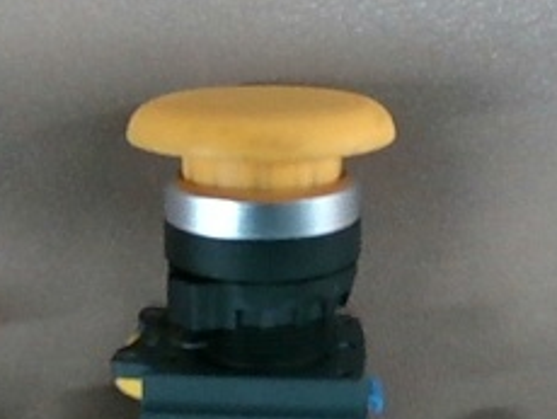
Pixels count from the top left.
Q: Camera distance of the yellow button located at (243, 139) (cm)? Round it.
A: Depth: 13 cm.
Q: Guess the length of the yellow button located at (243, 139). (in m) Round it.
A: Looks like 0.04 m.
